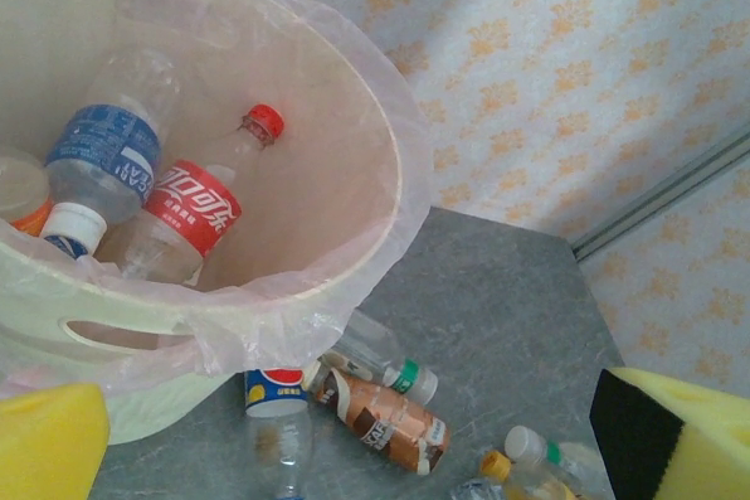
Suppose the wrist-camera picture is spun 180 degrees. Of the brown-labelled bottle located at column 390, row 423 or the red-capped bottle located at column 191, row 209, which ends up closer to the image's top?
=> The brown-labelled bottle.
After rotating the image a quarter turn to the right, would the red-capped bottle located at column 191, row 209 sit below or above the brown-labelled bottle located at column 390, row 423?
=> Above.
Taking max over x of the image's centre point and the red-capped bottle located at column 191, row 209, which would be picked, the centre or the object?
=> The centre.
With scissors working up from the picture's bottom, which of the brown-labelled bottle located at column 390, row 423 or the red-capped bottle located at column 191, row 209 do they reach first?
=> The brown-labelled bottle.
